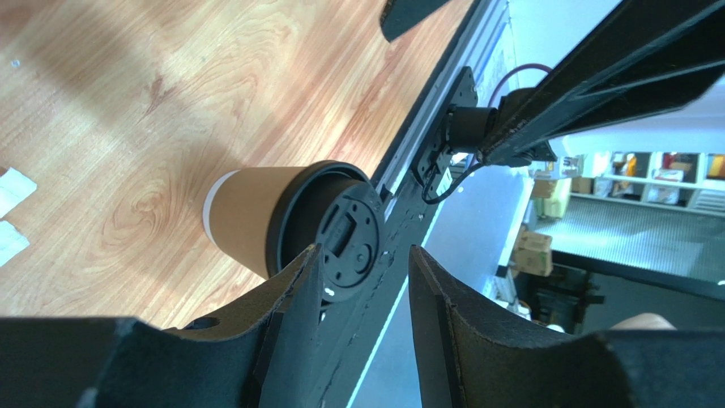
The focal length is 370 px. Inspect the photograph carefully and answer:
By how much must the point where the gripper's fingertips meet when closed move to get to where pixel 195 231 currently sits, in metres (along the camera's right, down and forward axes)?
(-0.115, -0.003, 0.095)

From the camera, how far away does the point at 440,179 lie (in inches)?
20.53

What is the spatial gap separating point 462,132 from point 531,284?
4.475m

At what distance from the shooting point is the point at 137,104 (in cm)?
20.4

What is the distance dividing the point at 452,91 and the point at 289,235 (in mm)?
397

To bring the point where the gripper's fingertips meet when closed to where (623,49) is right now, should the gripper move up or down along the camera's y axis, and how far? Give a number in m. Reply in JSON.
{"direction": "up", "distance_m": 0.064}

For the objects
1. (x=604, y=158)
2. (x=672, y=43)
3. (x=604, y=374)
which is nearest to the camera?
(x=604, y=374)

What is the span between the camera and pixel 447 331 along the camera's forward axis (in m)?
0.076

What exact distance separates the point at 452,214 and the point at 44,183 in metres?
0.508

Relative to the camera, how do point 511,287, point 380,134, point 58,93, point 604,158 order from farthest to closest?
point 511,287, point 604,158, point 380,134, point 58,93

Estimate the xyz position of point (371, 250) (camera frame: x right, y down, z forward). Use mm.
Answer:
(3, 27, 233)

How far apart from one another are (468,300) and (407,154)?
37.1 centimetres

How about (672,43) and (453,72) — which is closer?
(672,43)

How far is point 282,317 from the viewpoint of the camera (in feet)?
0.254

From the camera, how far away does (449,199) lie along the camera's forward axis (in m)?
0.568

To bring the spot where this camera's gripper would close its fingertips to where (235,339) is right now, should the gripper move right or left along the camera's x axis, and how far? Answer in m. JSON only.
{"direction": "left", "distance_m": 0.018}

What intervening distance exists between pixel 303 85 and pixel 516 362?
0.290 m

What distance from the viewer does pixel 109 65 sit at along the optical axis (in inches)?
7.48

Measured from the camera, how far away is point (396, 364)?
0.509 m

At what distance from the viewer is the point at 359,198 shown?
21.2 centimetres

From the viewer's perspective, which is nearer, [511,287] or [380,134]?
[380,134]

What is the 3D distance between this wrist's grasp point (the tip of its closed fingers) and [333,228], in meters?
0.053

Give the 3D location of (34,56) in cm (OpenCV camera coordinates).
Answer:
(-15.2, -6.9, 16.6)

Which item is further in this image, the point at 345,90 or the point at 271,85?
the point at 345,90

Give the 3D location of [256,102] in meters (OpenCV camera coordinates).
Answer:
(-0.081, -0.076, 0.267)

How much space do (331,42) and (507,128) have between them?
0.761ft

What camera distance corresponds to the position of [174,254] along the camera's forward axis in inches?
9.24
